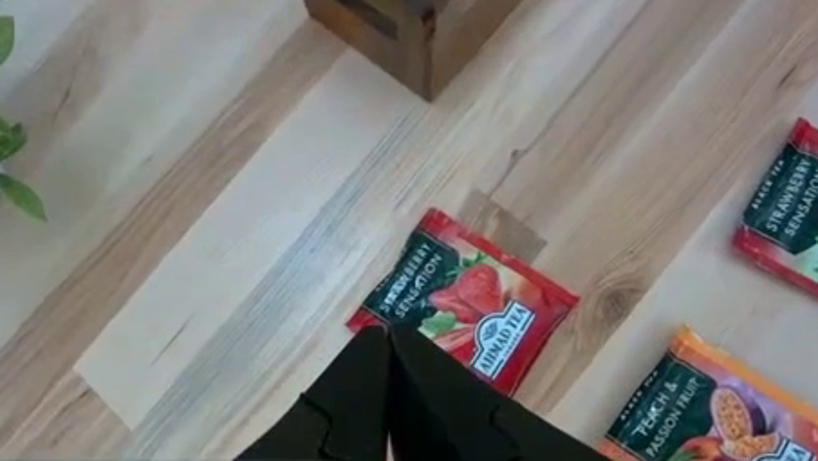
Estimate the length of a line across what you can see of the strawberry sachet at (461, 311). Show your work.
Real size ~ 6.9 cm
Opposite edges: (394, 268), (534, 357)
Size in pixels = sqrt((534 - 394)**2 + (357 - 268)**2) = 166 px
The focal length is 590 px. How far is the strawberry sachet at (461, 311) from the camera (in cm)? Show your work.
Distance from the camera = focal length * real size / size in pixels = 590 * 6.9 / 166 = 24.5 cm
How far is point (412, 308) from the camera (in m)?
0.25
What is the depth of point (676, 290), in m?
0.24
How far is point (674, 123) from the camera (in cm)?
25.5
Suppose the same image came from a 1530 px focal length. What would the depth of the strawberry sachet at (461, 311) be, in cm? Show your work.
Distance from the camera = focal length * real size / size in pixels = 1530 * 6.9 / 166 = 63.6 cm
